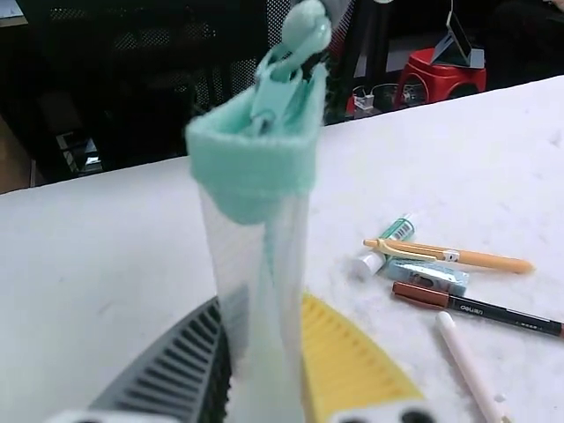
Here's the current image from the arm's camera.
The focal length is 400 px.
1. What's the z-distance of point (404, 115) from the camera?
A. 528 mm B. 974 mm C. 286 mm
A.
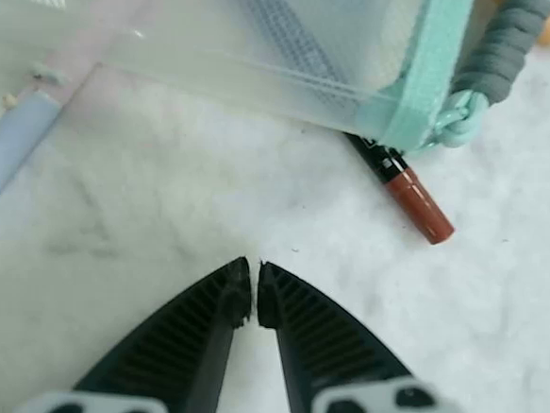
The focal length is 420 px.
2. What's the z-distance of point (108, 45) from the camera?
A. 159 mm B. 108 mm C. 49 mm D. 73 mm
A.
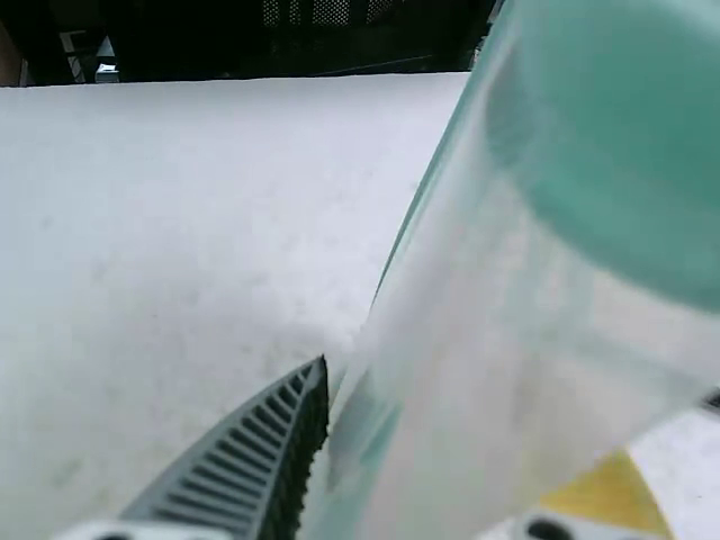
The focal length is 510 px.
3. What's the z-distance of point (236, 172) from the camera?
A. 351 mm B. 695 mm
A.
